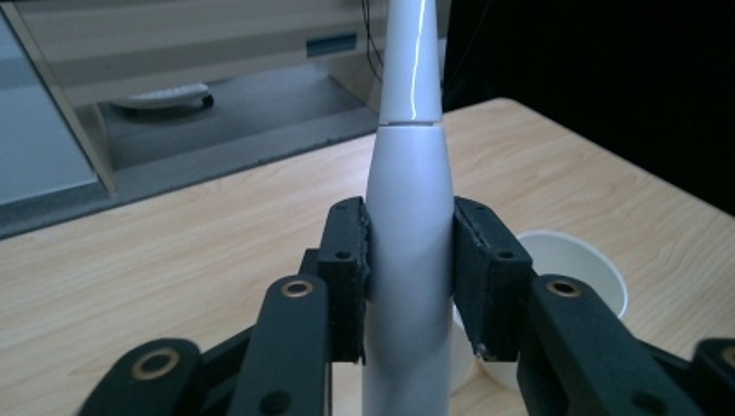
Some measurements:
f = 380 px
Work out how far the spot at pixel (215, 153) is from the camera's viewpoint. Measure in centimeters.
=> The spot at pixel (215, 153) is at a depth of 153.2 cm.
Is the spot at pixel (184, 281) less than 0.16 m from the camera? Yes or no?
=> No.
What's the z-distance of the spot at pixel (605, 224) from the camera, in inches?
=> The depth of the spot at pixel (605, 224) is 16.2 in.
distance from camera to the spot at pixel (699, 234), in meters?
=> The spot at pixel (699, 234) is at a depth of 0.405 m.
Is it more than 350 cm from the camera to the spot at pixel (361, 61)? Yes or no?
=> No.
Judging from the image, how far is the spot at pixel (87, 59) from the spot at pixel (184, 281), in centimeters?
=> The spot at pixel (87, 59) and the spot at pixel (184, 281) sit about 111.3 cm from each other.
